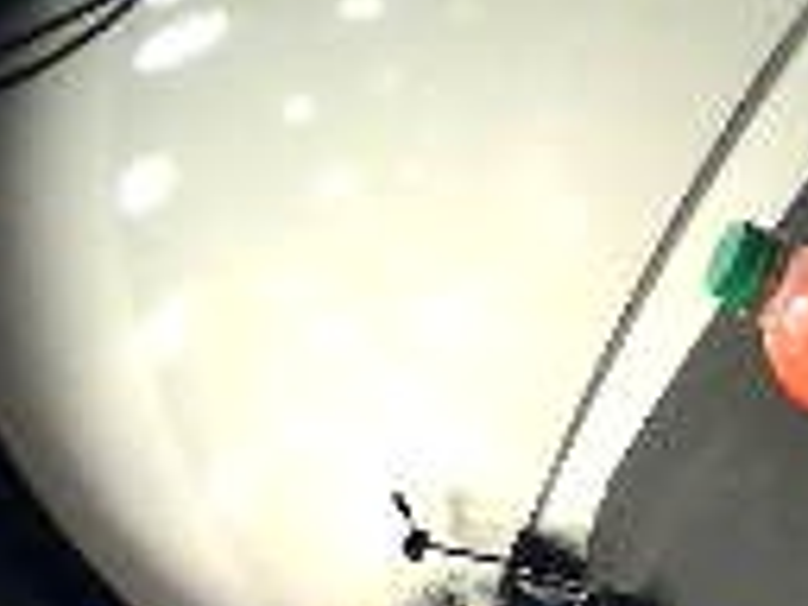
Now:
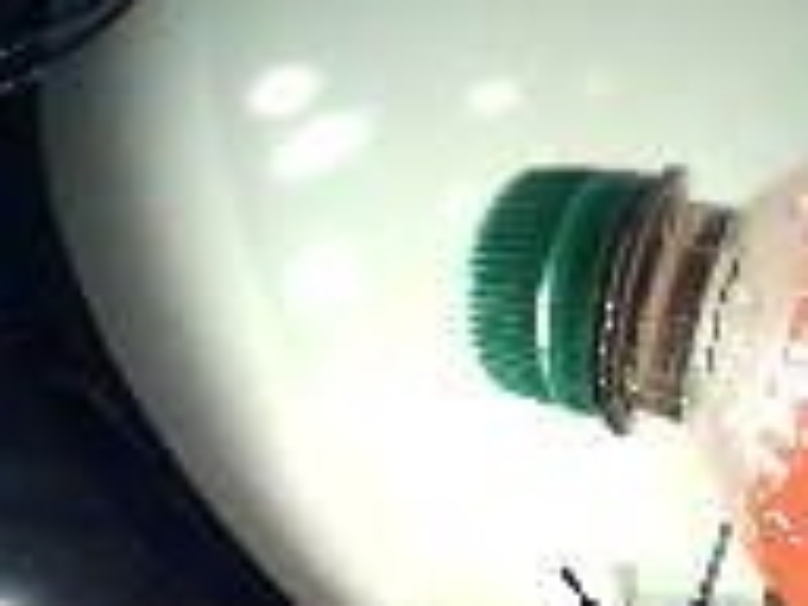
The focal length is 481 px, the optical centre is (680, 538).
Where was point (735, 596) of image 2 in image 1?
[561, 521]
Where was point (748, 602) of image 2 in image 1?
[574, 526]
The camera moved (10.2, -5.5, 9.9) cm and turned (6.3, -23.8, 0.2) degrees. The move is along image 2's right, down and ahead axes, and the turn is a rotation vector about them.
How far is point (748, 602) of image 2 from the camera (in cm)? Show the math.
Same point in image 1: (574, 526)
Lens distortion: small
Without the rotation = (574, 526) rotated by (-6.3, 23.8, -0.2) degrees = (777, 580)
Shift in x = 777 - 748 = 29 px
Pixels from centre = 777 - 680 = 97 px
Depth = (focal length · move right - pixels from centre · move ahead) / shift = (481 · 10.2 - 97 · 9.9) / 29 = (4906.2 - 960.3) / 29 = 3945.9 / 29 = 136.1 cm
